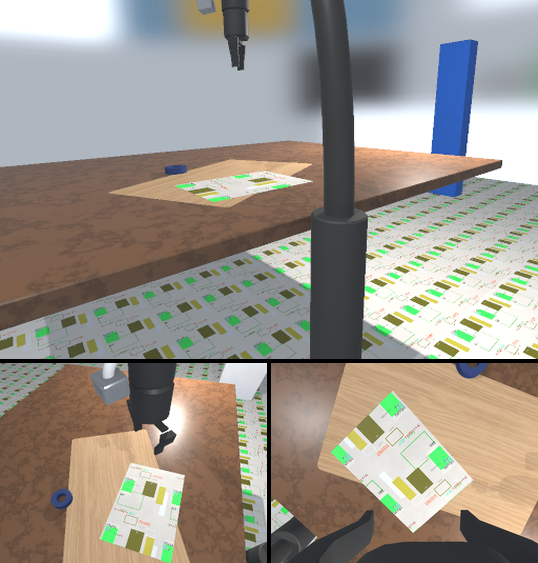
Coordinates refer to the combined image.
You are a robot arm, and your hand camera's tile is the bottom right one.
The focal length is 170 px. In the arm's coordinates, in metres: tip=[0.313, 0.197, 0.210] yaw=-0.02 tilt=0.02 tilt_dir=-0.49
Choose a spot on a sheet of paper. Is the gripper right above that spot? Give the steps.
Sheet of paper: at (402, 463)
Going straight down, the gripper lands at: (406, 464)
Offset right in the image ≈ -0.010 m
Offset up in the image ≈ 0.003 m
Image right, in the arm's axes = (cos(yaw), sin(yaw)) = (cos(-0.02), sin(-0.02)) = (1.000, -0.020)
Image up, in the arm's axes = (-sin(yaw), cos(yaw)) = (0.020, 1.000)
Move = offset right * image right + offset up * image up = -0.010 * (1.000, -0.020) + 0.003 * (0.020, 1.000) = (-0.010, 0.003) m
Target = tip + move = (0.313, 0.197) + (-0.010, 0.003) = (0.303, 0.200) m
Distance to move = sqrt((-0.010)^2 + 0.003^2) = 0.010 m
Lined up (within 0.02 m)? 0.010 < 0.02, so yes
